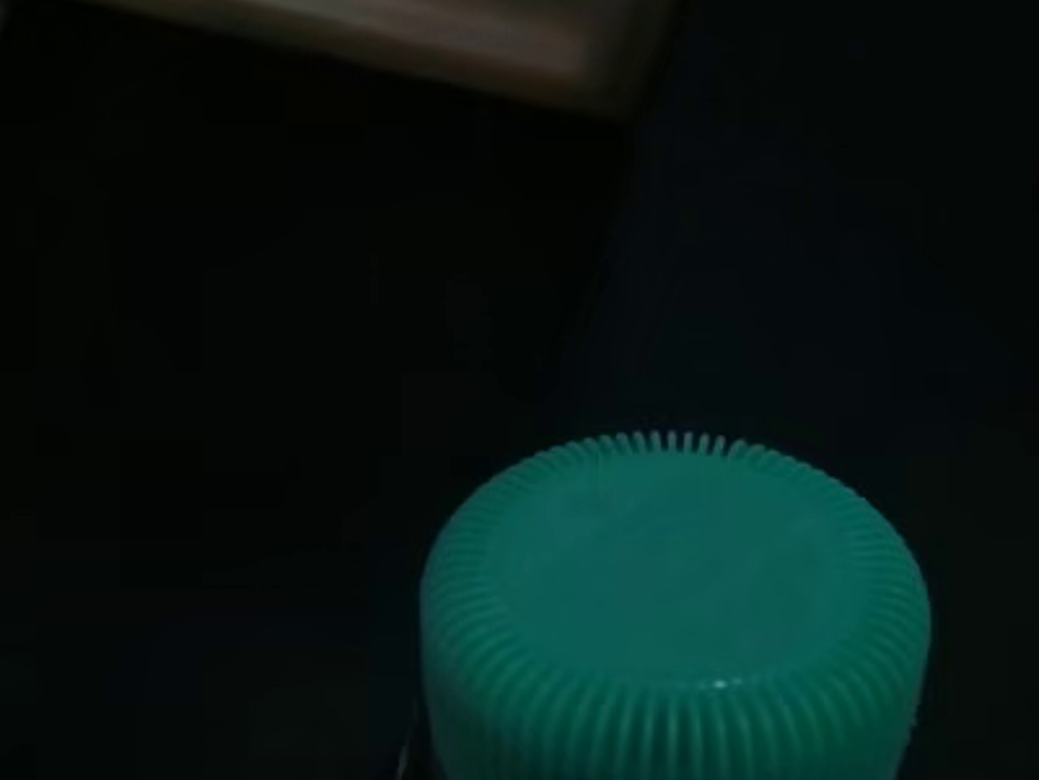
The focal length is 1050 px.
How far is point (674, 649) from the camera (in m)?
0.062
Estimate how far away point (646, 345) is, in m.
0.538
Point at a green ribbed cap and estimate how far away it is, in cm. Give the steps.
Pixel: (680, 625)
Endpoints: (426, 688), (918, 688)
Span in pixels = 918 − 426 = 492 px
Real span ≈ 3.0 cm
Distance = focal length × real span ÷ span in pixels = 1050 × 3.0 ÷ 492 = 6.4 cm
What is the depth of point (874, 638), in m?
0.064
